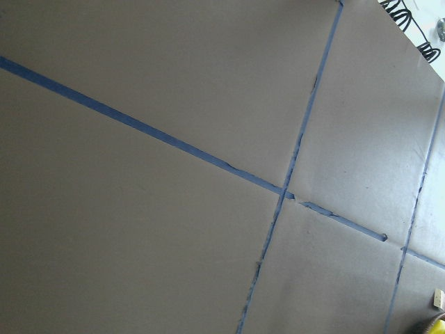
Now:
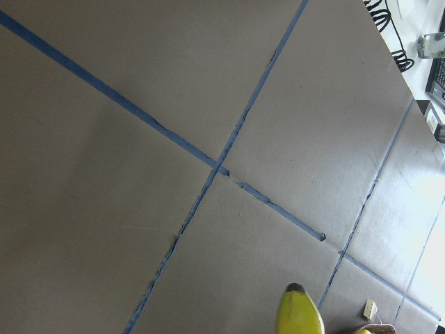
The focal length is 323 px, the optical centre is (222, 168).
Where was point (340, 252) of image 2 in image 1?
[402, 249]
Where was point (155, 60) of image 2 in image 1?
[220, 112]
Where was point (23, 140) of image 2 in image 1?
[130, 205]
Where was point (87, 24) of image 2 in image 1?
[165, 96]
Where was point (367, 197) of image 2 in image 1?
[419, 190]
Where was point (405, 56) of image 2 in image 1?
[429, 47]
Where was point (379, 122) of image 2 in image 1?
[419, 117]
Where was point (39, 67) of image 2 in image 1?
[135, 142]
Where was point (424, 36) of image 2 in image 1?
[443, 20]
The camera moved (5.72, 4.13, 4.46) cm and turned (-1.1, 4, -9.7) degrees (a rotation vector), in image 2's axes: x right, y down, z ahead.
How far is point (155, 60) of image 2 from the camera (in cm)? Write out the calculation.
Same point in image 1: (220, 112)
Lens distortion: small
Corrected for the turn = (220, 112) rotated by (1.1, -4, 9.7) degrees = (208, 104)
Parallax in x = 208 − 155 = 53 px
Pixels from centre = 208 − 222 = -14 px
Depth = (focal length × move right − pixels from centre × move ahead) / parallax = (323 × 5.72 − (-14) × 4.46) / 53 = (1847.56 − (-62.44)) / 53 = 1910 / 53 = 36.0 cm
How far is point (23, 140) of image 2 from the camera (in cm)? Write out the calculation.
Same point in image 1: (130, 205)
Lens distortion: small
Corrected for the turn = (130, 205) rotated by (1.1, -4, 9.7) degrees = (101, 181)
Parallax in x = 101 − 23 = 78 px
Pixels from centre = 101 − 222 = -121 px
Depth = (focal length × move right − pixels from centre × move ahead) / parallax = (323 × 5.72 − (-121) × 4.46) / 78 = (1847.56 − (-539.66)) / 78 = 2387.22 / 78 = 30.6 cm
